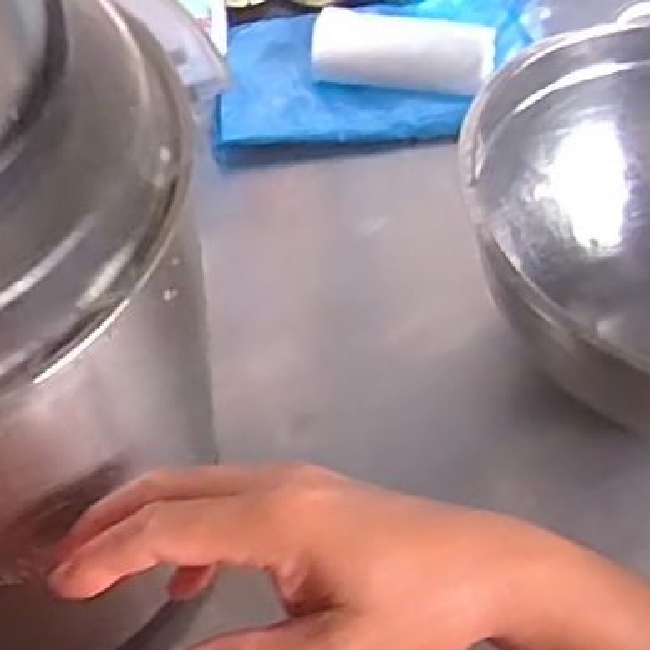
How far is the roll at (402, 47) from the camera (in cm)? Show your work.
Endpoints: (311, 42), (493, 61)
Real span ≈ 13.6 cm
Apparent span = √((493 - 311)² + (61 - 42)²) = 183 px
Focal length ≈ 1030 px
Depth = focal length × real span / apparent span = 1030 × 13.6 / 183 = 76.5 cm
